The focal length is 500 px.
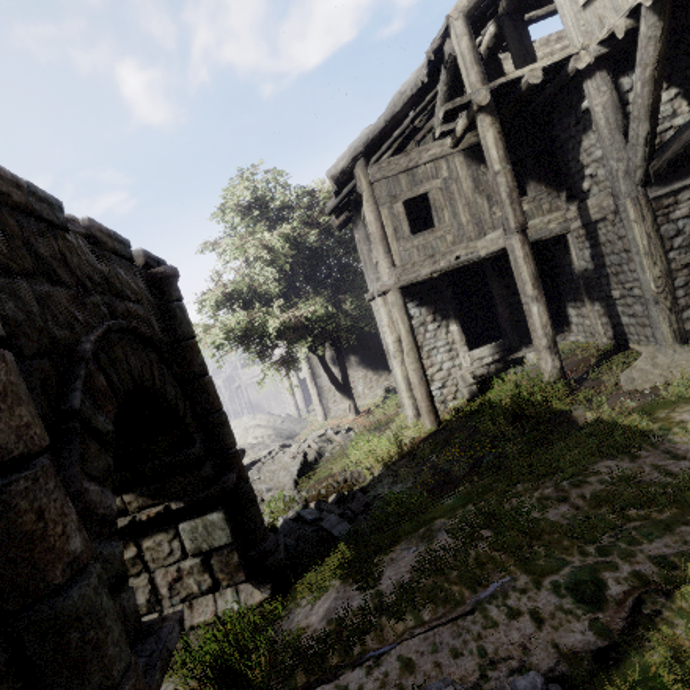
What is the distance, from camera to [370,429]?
788 inches

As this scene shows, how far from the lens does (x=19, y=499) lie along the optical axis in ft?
7.48

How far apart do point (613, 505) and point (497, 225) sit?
9.09 metres

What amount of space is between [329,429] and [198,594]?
15.8 metres

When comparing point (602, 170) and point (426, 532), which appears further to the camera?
point (602, 170)

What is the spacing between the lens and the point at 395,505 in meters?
8.79

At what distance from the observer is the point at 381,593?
19.8 ft

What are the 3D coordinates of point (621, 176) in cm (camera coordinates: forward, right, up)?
(1073, 540, 329)

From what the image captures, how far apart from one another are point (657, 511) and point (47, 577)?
5.48 m

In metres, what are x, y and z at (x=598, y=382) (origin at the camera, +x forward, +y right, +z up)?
(10.78, 5.08, -0.81)

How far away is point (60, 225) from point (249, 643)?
5065 millimetres

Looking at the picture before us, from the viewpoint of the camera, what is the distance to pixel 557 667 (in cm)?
391

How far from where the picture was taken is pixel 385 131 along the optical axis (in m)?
13.3

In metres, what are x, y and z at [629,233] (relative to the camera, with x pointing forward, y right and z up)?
(10.87, 5.65, 2.21)

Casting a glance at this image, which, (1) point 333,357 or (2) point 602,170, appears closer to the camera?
(2) point 602,170

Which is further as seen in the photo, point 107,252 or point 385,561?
point 385,561

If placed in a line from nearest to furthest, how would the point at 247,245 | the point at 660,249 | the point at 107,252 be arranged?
the point at 107,252 → the point at 660,249 → the point at 247,245

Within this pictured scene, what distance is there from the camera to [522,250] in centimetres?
1091

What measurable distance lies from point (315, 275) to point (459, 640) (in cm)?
2110

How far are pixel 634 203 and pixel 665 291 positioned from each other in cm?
185

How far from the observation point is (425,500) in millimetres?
8895

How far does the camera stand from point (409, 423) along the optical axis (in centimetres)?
1557

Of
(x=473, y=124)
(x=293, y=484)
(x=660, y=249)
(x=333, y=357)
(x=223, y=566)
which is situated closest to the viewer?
(x=223, y=566)
